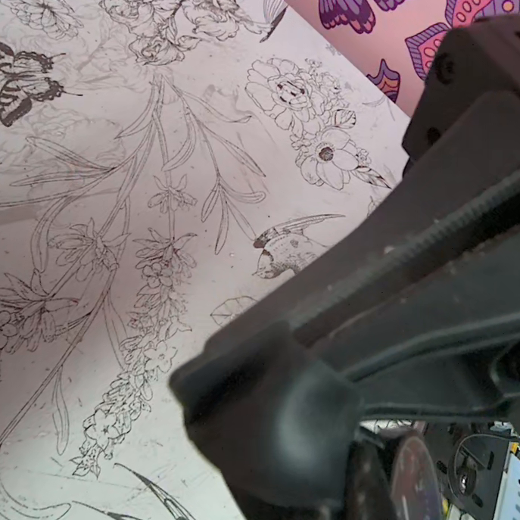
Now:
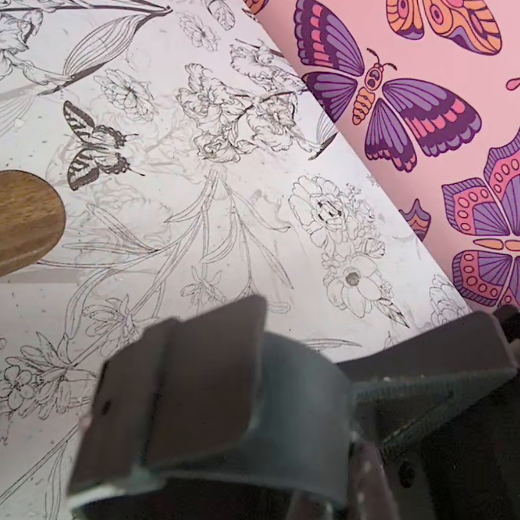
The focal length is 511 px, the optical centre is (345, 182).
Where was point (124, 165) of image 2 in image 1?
[57, 89]
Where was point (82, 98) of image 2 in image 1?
out of view
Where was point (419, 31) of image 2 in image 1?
out of view
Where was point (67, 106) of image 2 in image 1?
out of view
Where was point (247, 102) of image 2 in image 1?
out of view
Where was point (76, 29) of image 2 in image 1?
out of view
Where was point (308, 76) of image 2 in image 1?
out of view
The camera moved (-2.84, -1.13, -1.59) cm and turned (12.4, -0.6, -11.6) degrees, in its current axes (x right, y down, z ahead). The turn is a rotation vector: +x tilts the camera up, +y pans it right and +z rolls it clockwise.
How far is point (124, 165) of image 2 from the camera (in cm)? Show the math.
Same point in image 1: (57, 89)
Lens distortion: small, but non-square pixels can throw off triangulation
Estimated depth ≈ 45.1 cm
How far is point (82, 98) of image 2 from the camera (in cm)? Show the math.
Same point in image 1: out of view, so can't triangulate
Estimated depth ≈ 46.6 cm
